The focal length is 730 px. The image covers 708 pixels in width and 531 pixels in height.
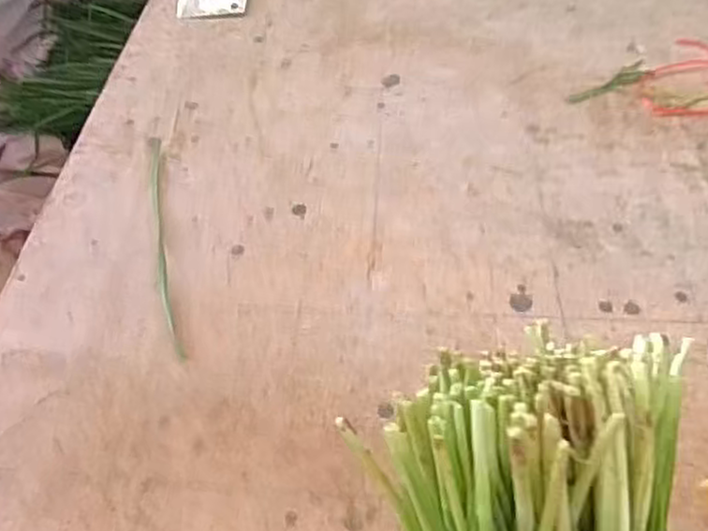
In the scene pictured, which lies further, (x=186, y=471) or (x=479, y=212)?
(x=479, y=212)

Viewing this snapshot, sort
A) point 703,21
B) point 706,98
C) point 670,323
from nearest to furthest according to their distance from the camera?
1. point 670,323
2. point 706,98
3. point 703,21

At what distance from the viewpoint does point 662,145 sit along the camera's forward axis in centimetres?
69.7

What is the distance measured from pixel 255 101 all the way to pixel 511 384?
545 mm

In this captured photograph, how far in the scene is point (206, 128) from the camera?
0.736 m

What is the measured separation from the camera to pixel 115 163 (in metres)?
0.698

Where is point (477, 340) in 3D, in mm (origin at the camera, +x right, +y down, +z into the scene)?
(92, 56, 552)

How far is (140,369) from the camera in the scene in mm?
539

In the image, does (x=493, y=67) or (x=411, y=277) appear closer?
(x=411, y=277)

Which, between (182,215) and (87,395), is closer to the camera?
(87,395)

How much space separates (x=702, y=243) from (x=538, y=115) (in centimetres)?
20.9

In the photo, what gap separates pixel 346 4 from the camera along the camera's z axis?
89.4 cm

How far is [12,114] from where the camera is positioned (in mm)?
1184

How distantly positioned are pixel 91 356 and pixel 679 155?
54.4cm

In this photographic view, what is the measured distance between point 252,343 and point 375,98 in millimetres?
329

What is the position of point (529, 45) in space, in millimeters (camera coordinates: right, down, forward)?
(194, -244, 821)

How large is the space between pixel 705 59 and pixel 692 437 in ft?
1.493

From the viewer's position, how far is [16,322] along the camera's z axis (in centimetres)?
56.5

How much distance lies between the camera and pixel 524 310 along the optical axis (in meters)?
0.571

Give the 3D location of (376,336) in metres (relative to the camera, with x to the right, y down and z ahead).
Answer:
(0.017, 0.054, 0.556)

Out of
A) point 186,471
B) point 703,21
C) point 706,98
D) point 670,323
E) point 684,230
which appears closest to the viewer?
point 186,471

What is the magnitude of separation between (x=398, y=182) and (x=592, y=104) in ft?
0.740

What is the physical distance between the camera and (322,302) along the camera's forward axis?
582mm
